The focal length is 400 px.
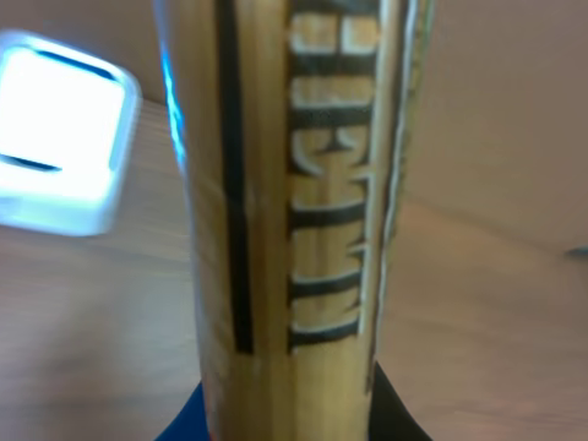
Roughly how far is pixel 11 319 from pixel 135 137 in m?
0.188

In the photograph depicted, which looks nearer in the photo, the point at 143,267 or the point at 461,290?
the point at 143,267

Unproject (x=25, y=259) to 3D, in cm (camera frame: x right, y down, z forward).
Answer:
(-21.0, 3.0, 30.8)

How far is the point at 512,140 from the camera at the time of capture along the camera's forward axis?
444 millimetres

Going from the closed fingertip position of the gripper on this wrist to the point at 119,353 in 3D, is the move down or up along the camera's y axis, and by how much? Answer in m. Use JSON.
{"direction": "down", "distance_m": 0.071}

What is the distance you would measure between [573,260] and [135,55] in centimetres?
71.5

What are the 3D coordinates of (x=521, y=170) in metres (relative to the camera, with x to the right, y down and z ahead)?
(0.284, -0.062, 0.493)

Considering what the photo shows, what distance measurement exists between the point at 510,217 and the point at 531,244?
6.6 centimetres

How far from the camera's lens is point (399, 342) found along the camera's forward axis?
437 mm

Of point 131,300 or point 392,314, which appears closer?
point 131,300

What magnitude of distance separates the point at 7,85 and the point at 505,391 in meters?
0.584

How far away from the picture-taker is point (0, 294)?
0.292m

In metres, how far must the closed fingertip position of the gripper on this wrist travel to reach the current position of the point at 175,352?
0.268

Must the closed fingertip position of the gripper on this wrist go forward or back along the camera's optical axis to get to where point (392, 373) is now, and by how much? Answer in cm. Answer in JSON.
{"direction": "back", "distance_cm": 1.7}

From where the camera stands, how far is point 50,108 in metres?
0.283

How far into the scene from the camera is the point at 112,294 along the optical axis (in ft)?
1.071

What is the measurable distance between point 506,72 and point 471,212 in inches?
9.91

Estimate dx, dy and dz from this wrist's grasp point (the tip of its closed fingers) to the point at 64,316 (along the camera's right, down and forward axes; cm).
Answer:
(-17.7, 4.0, 21.1)

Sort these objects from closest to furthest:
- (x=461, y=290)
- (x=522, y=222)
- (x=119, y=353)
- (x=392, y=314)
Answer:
(x=119, y=353) → (x=392, y=314) → (x=461, y=290) → (x=522, y=222)

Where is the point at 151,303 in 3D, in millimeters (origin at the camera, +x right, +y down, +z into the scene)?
(-121, 70, 338)

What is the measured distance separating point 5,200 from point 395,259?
0.389 meters

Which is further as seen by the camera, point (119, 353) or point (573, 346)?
point (573, 346)

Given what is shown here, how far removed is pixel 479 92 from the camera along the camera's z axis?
0.387m

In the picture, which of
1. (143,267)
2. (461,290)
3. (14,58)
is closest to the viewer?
(14,58)

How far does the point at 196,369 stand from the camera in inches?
3.14

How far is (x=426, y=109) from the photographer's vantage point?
0.413m

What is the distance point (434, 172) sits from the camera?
50.7 centimetres
